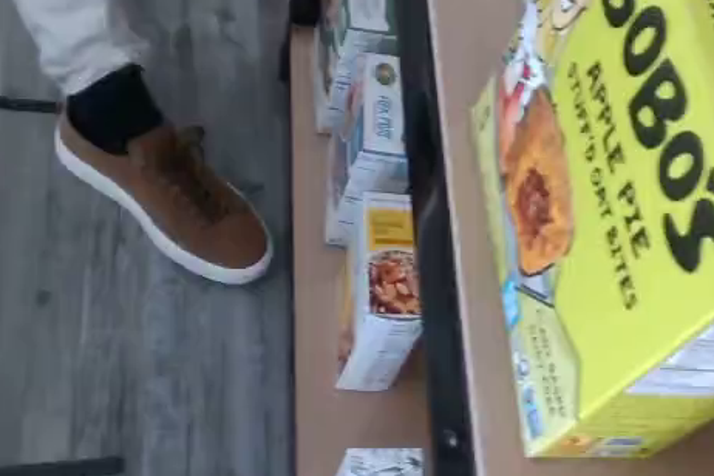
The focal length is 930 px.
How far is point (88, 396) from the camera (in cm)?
102.0
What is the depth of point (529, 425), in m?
0.33
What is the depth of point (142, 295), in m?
1.09
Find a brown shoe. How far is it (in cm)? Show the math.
Position in the image: (192, 214)
Edge pixels: (139, 221), (201, 152)
Size in the image = √((201 - 139)² + (221 - 152)²) = 93 px
Real size ≈ 10.7 cm
Depth = focal length · real size / size in the image = 930 · 10.7 / 93 = 107.0 cm
